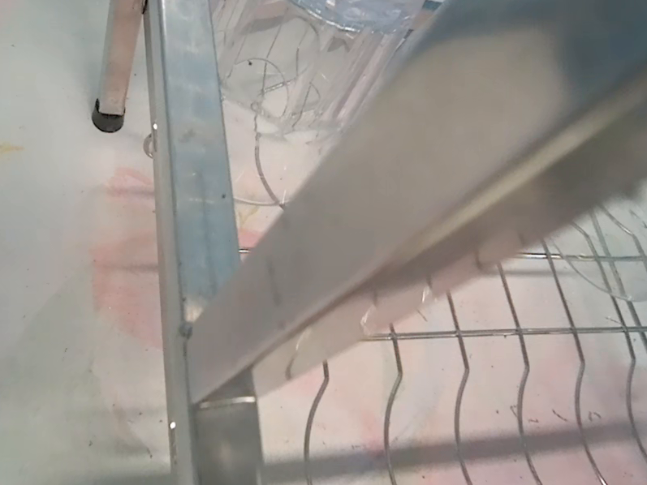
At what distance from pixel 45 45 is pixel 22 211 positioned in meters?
0.094

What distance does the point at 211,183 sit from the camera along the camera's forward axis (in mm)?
92

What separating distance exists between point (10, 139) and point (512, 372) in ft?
0.942

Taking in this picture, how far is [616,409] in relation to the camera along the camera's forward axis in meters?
0.348

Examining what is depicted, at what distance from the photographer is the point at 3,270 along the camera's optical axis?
0.712 feet

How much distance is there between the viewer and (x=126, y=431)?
8.54 inches

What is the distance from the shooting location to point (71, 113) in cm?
26.1

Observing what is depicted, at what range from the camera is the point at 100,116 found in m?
0.258

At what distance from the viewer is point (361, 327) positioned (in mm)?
67

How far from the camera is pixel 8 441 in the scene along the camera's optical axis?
0.195m

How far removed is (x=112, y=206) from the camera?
0.827 feet

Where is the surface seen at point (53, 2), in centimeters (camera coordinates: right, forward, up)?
(-15.1, 28.1, 12.4)

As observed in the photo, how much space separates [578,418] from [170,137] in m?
0.307

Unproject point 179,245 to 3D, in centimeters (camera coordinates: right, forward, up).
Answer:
(-2.4, 8.6, -0.1)

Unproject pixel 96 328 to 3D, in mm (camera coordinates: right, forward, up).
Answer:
(-101, 227, -36)

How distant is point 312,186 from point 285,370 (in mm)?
28
